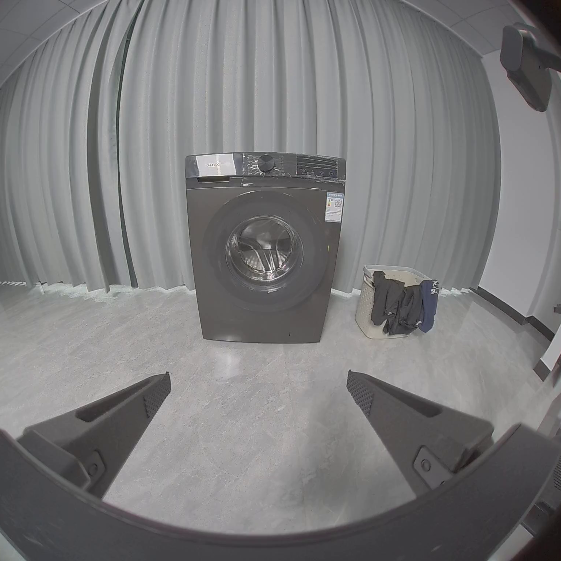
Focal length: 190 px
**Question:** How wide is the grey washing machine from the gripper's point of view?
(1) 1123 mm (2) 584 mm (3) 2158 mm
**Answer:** (2) 584 mm

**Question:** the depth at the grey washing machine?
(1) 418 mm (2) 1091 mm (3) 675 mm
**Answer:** (3) 675 mm

